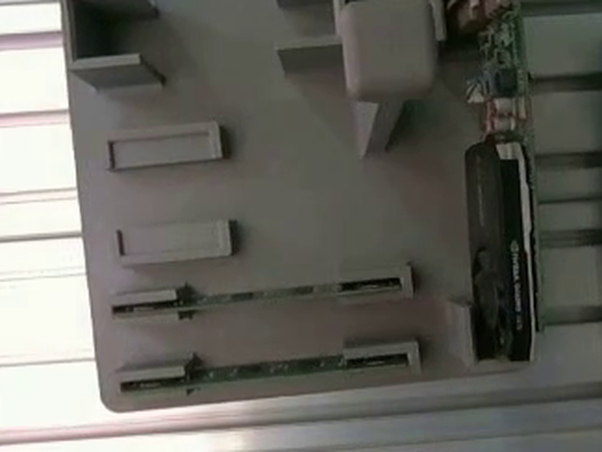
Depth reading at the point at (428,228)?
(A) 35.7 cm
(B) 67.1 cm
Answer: A
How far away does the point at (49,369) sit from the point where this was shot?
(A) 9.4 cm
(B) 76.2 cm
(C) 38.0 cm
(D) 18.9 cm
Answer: C
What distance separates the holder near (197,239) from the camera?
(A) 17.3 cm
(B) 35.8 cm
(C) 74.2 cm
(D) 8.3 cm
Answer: B
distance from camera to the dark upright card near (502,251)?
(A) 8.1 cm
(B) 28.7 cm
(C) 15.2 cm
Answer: B
